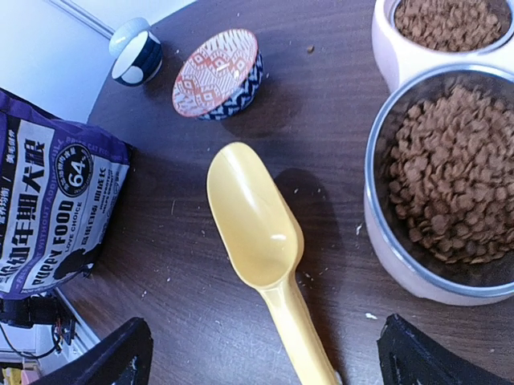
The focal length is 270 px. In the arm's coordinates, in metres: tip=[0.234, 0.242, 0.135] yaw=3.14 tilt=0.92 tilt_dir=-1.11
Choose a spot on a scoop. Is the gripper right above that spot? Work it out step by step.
Scoop: pixel (259, 228)
Spot straight below the gripper: (347, 310)
Offset right in the image ≈ -0.053 m
Offset up in the image ≈ 0.066 m
Image right, in the arm's axes = (cos(yaw), sin(yaw)) = (cos(3.14), sin(3.14)) = (-1.000, 0.002)
Image up, in the arm's axes = (-sin(yaw), cos(yaw)) = (-0.002, -1.000)
Move = offset right × image right + offset up × image up = -0.053 × (-1.000, 0.002) + 0.066 × (-0.002, -1.000) = (0.053, -0.066) m
Goal = tip + move = (0.234, 0.242) + (0.053, -0.066) = (0.287, 0.176) m
Distance to move = √(0.053² + (-0.066)²) = 0.085 m
Lined up (within 0.02 m)? 0.085 ≥ 0.02, so no
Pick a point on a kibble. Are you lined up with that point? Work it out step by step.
Kibble: pixel (452, 196)
Spot straight below the gripper: (347, 310)
Offset right in the image ≈ 0.083 m
Offset up in the image ≈ 0.057 m
Image right, in the arm's axes = (cos(yaw), sin(yaw)) = (cos(3.14), sin(3.14)) = (-1.000, 0.002)
Image up, in the arm's axes = (-sin(yaw), cos(yaw)) = (-0.002, -1.000)
Move = offset right × image right + offset up × image up = 0.083 × (-1.000, 0.002) + 0.057 × (-0.002, -1.000) = (-0.083, -0.057) m
Goal = tip + move = (0.234, 0.242) + (-0.083, -0.057) = (0.151, 0.185) m
Distance to move = √((-0.083)² + (-0.057)²) = 0.101 m
Lined up (within 0.02 m)? 0.101 ≥ 0.02, so no
